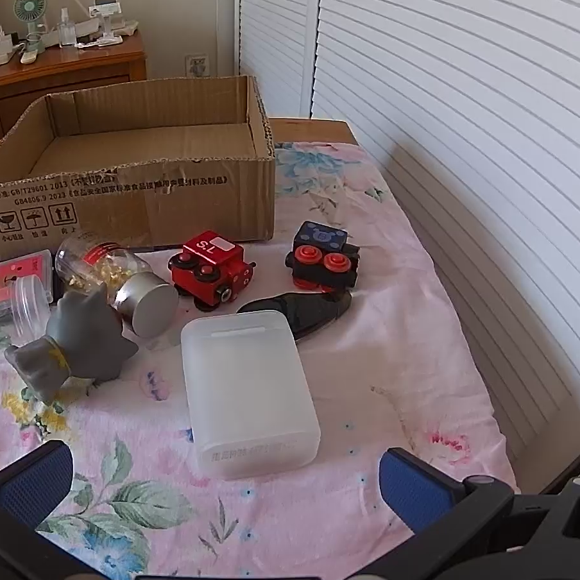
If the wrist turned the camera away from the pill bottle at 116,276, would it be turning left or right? Right
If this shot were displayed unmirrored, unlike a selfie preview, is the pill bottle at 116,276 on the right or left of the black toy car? Left
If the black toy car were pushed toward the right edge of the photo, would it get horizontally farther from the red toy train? Yes
